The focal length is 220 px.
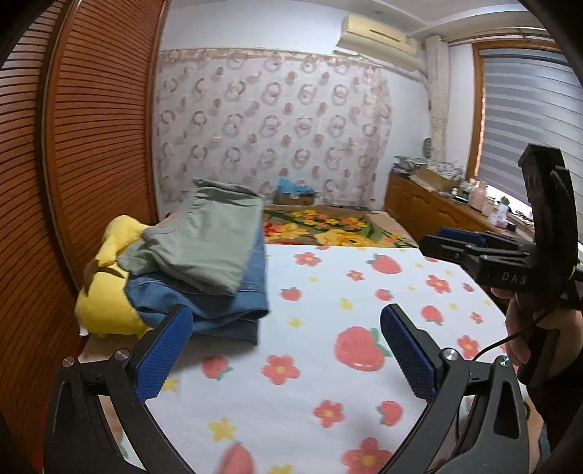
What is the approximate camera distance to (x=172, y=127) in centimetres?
176.6

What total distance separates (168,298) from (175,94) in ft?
7.394

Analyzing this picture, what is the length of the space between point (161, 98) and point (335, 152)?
181.2cm

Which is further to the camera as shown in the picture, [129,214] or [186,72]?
[186,72]

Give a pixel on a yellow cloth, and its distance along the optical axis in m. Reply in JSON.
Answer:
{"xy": [109, 284], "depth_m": 0.369}

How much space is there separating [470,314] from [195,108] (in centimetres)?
232.5

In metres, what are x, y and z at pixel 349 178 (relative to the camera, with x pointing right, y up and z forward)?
(0.638, 0.664, 2.115)

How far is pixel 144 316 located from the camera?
0.598 feet

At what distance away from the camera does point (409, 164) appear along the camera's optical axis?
1.869 m

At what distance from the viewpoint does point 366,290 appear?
36.7cm

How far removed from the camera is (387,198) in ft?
7.212

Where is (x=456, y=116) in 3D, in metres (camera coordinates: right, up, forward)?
(1.649, 1.235, 1.420)

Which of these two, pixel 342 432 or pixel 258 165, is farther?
pixel 258 165

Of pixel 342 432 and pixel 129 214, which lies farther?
pixel 129 214

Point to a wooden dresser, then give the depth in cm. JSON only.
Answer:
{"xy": [437, 207], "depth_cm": 148.7}

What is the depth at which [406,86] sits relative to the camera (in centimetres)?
166.1

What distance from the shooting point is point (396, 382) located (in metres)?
0.211

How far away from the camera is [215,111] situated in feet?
5.713

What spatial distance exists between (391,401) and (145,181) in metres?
1.339
